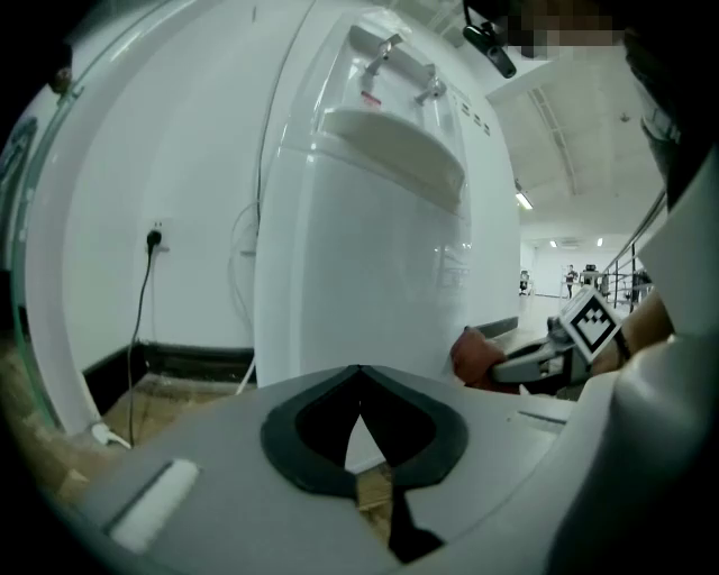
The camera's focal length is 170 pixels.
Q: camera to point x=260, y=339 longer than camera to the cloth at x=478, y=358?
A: no
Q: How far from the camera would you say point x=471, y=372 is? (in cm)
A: ~20.4 cm
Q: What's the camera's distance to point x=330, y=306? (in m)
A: ~0.137 m
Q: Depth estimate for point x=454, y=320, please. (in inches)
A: ~9.0 in
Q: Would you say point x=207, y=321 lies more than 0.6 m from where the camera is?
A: no
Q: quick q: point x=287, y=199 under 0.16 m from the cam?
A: yes
